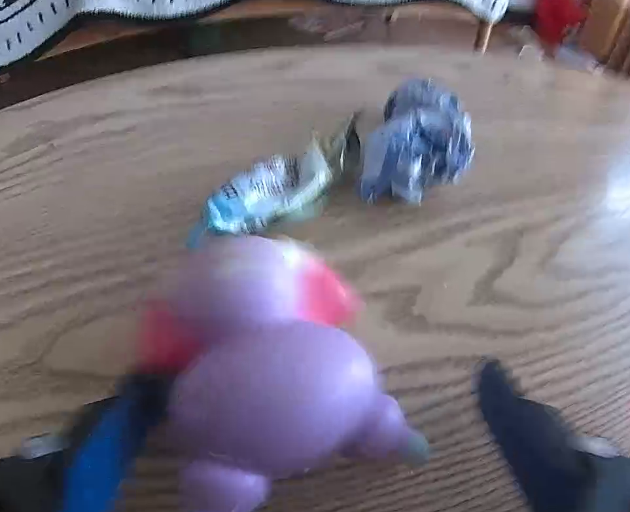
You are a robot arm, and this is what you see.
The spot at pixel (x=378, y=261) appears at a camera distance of 152 mm.
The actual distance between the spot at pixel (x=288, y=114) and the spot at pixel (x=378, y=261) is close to 103 mm.
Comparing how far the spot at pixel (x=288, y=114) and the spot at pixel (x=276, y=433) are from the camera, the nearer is the spot at pixel (x=276, y=433).
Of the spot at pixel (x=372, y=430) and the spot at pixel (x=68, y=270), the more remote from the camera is the spot at pixel (x=68, y=270).
